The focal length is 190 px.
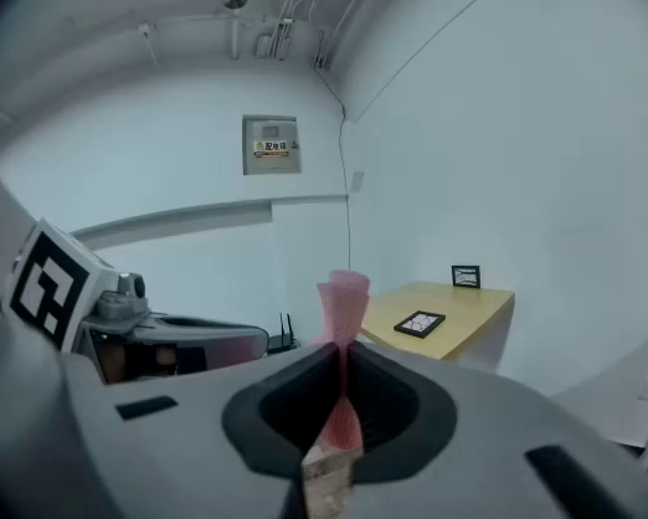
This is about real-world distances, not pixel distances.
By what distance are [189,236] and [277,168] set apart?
2.806ft

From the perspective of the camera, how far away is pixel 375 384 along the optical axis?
0.074 m

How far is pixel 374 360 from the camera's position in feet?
0.257

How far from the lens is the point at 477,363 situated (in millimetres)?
677

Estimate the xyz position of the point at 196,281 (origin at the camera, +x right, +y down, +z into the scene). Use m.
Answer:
(-0.954, 0.167, 1.279)

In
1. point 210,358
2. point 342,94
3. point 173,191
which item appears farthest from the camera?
point 342,94

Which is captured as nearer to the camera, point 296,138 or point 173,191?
point 173,191

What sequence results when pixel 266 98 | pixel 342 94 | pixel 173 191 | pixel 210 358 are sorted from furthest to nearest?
1. pixel 342 94
2. pixel 266 98
3. pixel 173 191
4. pixel 210 358

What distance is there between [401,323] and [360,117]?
1596 millimetres

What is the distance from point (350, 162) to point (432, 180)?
0.843 metres

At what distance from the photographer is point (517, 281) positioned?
0.535 metres

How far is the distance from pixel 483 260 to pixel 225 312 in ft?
5.461

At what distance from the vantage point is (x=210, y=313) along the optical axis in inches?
51.53

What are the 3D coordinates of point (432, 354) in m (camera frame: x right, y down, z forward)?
(0.256, 0.233, 0.381)

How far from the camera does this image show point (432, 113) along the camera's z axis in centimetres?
72.9

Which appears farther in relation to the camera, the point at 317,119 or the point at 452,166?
the point at 317,119

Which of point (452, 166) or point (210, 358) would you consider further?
point (452, 166)

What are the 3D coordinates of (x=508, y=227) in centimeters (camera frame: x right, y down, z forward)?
(73.8, -12.2, 54.3)

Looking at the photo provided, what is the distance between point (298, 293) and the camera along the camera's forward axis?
146.0cm

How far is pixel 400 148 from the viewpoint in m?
1.015

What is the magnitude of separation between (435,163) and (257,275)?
1394 millimetres

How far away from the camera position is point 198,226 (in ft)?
4.187

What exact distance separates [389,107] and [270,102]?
1035 millimetres
